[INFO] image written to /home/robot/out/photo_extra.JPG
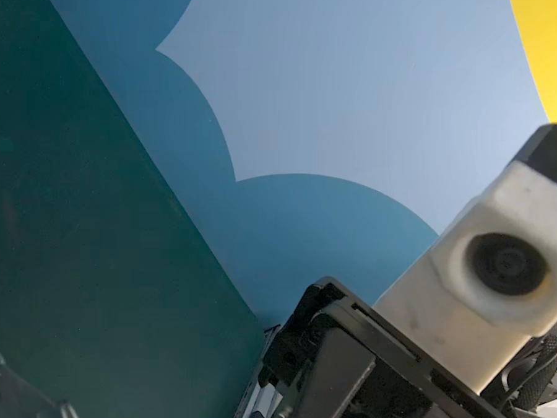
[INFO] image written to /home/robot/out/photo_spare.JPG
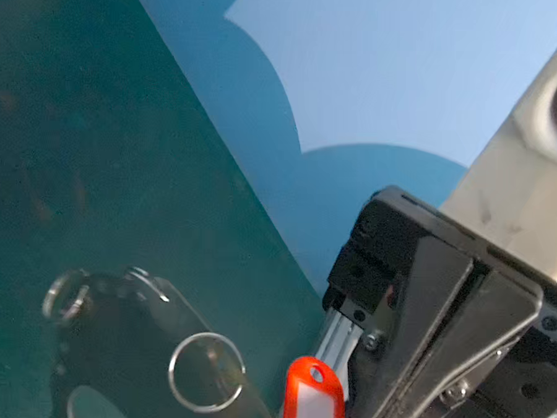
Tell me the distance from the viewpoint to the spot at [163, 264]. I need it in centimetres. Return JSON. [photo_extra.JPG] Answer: {"answer_cm": 55.3}
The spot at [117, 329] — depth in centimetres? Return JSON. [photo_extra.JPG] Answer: {"answer_cm": 43.0}
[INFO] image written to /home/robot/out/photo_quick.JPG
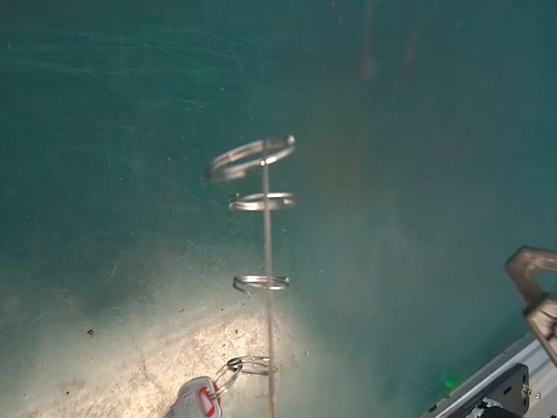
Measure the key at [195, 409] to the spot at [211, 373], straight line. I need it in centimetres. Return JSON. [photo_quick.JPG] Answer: {"answer_cm": 2.8}
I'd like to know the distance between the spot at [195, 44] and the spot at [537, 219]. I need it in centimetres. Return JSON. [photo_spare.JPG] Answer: {"answer_cm": 62.2}
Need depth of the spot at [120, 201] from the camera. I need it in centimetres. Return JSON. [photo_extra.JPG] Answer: {"answer_cm": 54.3}
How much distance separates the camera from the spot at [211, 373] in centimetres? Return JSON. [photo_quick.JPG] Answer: {"answer_cm": 29.7}
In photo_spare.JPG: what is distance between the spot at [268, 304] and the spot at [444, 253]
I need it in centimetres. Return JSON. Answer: {"answer_cm": 45.3}
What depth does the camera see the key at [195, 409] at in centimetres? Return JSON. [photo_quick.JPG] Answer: {"answer_cm": 28.9}
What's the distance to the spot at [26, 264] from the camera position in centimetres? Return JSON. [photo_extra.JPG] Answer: {"answer_cm": 38.1}
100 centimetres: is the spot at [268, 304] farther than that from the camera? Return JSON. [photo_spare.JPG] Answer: {"answer": false}
